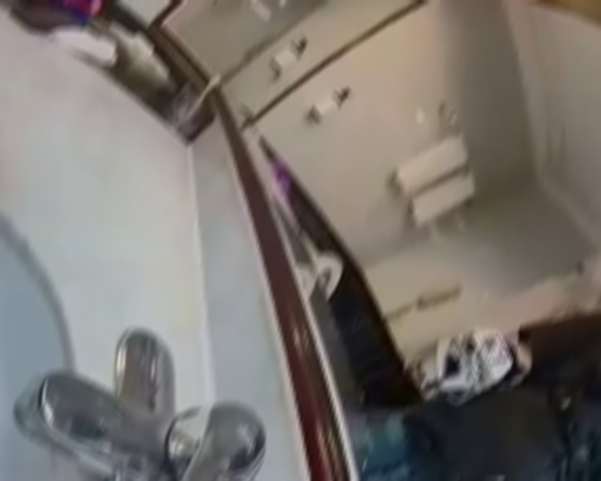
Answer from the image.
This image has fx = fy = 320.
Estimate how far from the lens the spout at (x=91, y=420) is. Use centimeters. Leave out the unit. 10.0
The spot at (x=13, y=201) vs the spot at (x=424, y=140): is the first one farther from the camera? nope
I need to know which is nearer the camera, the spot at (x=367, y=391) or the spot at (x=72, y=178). spot at (x=72, y=178)
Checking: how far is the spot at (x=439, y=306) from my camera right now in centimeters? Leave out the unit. 176.8
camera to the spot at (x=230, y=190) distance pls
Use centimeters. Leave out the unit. 54.8
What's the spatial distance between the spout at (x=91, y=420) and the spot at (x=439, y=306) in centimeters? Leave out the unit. 189.0
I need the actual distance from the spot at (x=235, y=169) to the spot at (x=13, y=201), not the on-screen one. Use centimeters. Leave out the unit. 37.8
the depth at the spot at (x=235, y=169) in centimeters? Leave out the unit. 57.9
